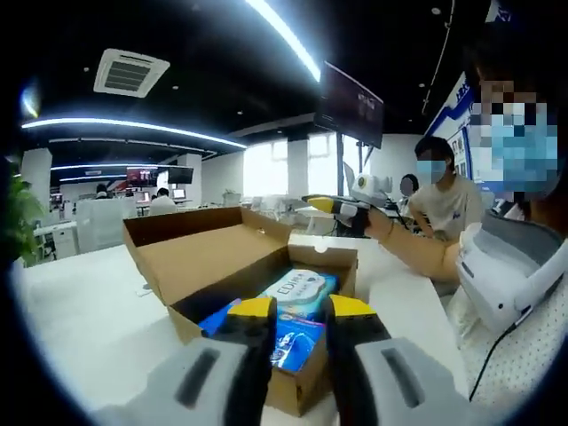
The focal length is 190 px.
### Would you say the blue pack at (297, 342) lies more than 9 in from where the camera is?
No

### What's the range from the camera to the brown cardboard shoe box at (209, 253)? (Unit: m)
Approximately 0.278 m

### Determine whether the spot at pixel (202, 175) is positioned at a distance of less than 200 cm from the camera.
No

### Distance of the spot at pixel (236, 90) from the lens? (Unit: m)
Approximately 2.442 m

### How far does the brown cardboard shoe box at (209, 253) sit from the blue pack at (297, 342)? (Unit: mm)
Approximately 203 mm

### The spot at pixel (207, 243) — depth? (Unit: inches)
Approximately 12.2 in

